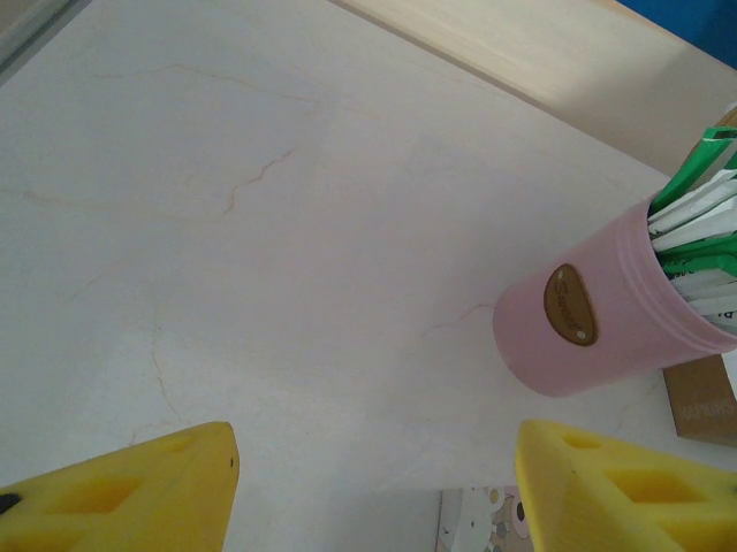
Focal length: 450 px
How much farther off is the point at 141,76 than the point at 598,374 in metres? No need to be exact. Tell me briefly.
Depth difference is 0.06 m.

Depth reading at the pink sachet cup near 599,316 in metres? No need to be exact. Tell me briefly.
0.28 m.

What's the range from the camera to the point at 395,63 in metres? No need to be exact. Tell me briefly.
0.49 m from the camera.

